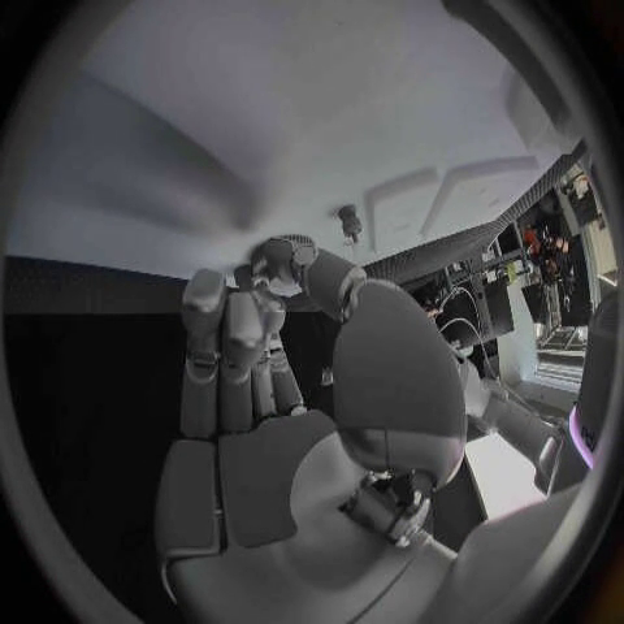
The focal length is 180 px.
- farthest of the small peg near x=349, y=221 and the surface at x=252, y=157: The small peg near x=349, y=221.
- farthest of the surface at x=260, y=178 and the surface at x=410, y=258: The surface at x=410, y=258.
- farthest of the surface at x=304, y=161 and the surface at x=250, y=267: The surface at x=250, y=267.
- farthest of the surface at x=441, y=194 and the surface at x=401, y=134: The surface at x=441, y=194.
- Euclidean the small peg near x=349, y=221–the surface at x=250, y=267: 9.3 cm.
